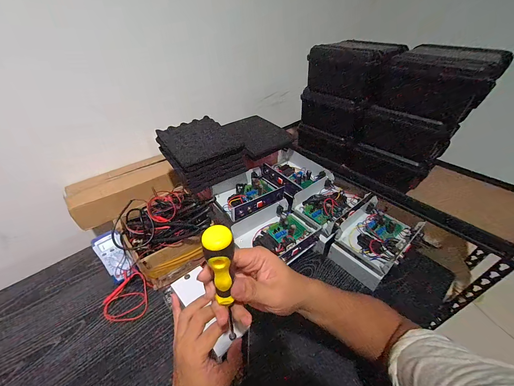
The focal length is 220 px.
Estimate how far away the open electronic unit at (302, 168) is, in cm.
81.9
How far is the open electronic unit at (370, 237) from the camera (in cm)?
63.4
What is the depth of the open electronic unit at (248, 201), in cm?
74.8
